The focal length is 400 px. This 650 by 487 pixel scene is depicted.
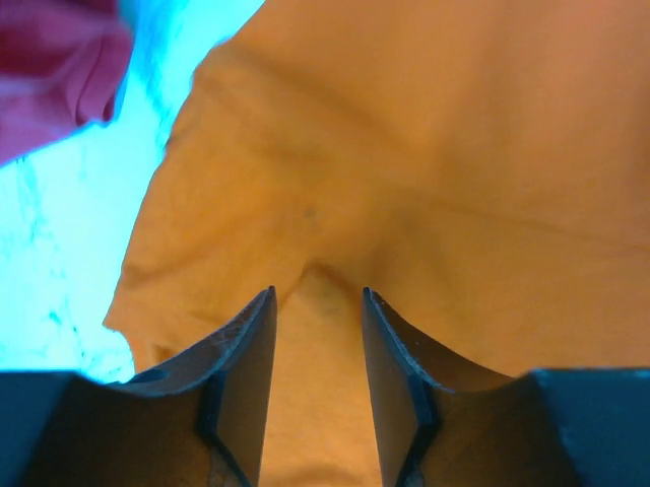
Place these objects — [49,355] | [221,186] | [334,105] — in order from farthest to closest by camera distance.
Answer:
1. [49,355]
2. [221,186]
3. [334,105]

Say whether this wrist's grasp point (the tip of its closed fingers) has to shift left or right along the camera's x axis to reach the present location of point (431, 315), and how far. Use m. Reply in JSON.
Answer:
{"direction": "right", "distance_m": 0.044}

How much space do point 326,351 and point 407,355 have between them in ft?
0.31

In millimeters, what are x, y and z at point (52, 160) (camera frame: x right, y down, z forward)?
(-145, -45, 210)

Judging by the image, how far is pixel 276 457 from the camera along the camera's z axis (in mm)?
200

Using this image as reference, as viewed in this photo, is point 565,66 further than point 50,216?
No

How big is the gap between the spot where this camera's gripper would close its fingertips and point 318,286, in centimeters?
2.0

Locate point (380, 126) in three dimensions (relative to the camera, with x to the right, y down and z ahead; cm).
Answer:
(2.1, -4.3, 14.4)

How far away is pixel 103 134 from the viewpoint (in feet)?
0.63

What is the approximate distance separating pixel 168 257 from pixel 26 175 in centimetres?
10.9

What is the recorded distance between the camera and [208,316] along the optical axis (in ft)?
0.61

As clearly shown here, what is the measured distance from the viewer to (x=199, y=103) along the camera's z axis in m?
0.17

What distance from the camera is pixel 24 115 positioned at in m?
0.17

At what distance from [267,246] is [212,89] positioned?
2.68 inches

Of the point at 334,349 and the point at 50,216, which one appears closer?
the point at 334,349

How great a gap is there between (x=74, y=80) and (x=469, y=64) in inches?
6.30

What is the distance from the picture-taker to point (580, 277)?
133 millimetres

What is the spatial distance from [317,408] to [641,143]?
0.16m

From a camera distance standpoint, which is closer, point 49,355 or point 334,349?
point 334,349

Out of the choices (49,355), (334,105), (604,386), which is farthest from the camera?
(49,355)

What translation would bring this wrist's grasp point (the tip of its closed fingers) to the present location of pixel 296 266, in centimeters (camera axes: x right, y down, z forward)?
(-1.0, -1.1, 2.1)

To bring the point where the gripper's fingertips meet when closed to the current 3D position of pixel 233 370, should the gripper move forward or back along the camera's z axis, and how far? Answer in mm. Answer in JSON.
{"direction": "back", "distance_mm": 61}

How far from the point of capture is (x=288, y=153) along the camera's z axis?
0.16 metres

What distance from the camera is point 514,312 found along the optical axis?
0.14m

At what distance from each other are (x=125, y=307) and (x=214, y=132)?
98mm

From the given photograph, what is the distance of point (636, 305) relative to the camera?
12.9cm

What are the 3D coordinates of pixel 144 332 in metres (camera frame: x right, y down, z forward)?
(-0.087, 0.043, 0.193)
